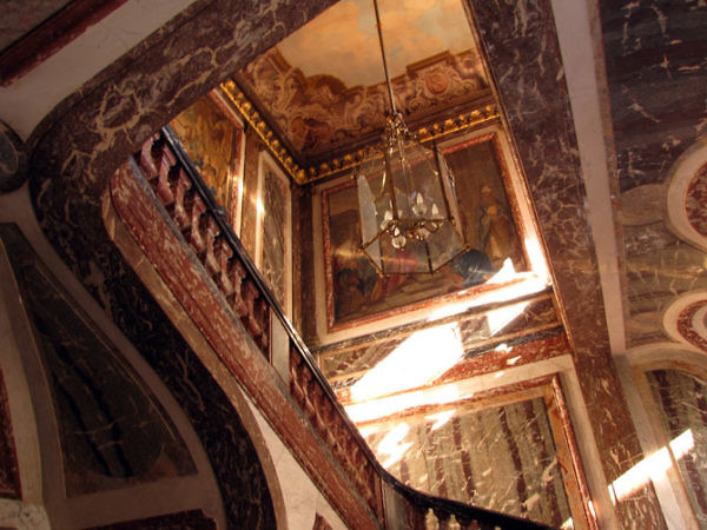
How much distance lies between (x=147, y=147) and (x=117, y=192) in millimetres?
496

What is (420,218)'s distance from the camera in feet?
17.4

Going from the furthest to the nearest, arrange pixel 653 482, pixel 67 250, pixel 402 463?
pixel 402 463 > pixel 653 482 > pixel 67 250

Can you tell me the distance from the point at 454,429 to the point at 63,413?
4095 millimetres

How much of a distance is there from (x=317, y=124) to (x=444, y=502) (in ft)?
21.1

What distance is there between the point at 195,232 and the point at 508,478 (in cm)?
426

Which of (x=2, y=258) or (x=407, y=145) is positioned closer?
(x=2, y=258)

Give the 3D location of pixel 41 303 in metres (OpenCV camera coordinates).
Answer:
(-1.73, 0.21, 3.66)

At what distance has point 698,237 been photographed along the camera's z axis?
499 cm

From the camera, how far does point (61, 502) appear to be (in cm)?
421

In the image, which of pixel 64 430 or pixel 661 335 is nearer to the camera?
pixel 64 430

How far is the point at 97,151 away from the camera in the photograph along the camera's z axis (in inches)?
122

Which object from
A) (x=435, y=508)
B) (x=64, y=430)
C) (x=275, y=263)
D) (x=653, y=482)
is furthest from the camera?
(x=275, y=263)

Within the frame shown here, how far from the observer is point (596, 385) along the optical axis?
21.5 feet

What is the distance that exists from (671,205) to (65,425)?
441 centimetres

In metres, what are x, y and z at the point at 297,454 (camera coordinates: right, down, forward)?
(-0.36, 1.22, 4.24)

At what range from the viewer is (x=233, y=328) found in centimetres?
388

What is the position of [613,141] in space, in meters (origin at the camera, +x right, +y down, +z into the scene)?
(1.67, -0.79, 4.23)

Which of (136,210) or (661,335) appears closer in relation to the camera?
(136,210)

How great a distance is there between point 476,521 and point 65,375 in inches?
117

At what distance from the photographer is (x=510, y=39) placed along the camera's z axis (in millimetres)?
3617

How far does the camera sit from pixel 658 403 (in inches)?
251

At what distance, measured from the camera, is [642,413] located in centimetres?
630
